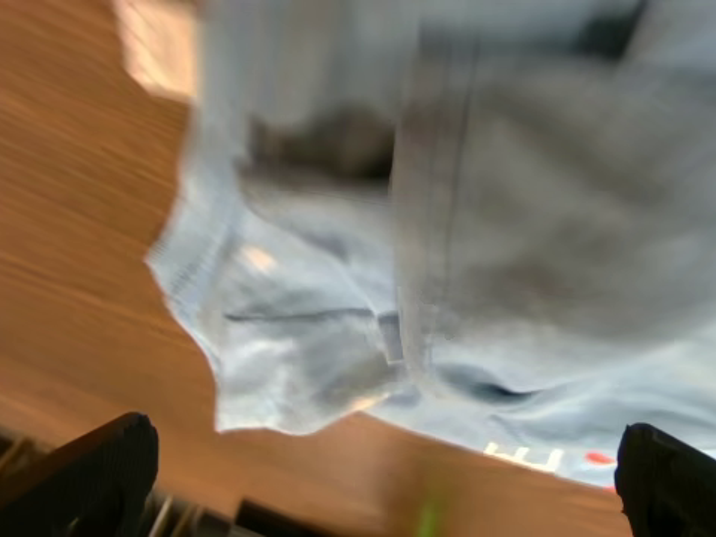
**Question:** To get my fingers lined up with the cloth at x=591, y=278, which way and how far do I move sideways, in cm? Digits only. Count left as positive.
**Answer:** -6.4

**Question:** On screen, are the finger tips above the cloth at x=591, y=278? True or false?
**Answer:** false

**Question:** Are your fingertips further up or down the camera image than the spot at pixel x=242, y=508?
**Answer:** up

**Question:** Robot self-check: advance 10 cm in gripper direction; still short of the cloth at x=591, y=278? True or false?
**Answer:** false

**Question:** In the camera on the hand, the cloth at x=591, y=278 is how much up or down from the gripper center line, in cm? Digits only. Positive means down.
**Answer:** -0.3

